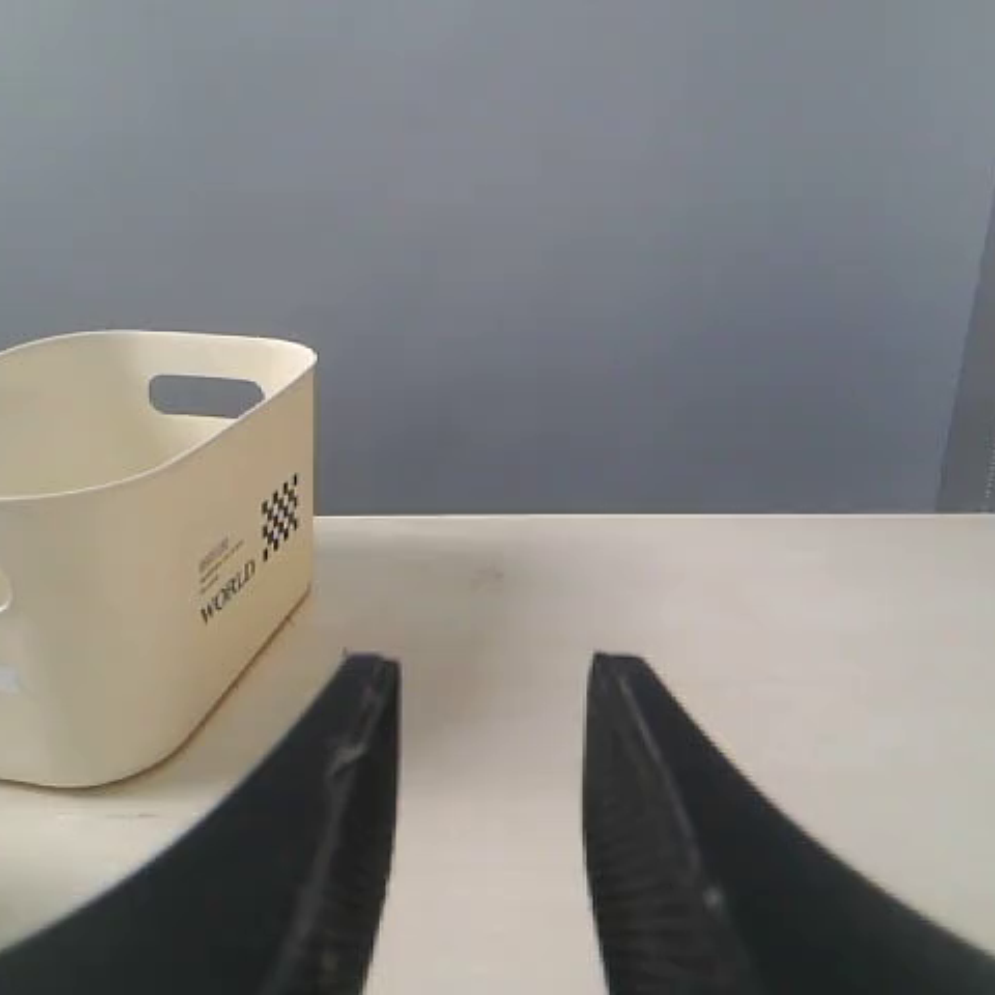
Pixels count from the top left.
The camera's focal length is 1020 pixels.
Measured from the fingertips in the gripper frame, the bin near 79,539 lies 6 in to the left, 4 in down and 10 in forward.
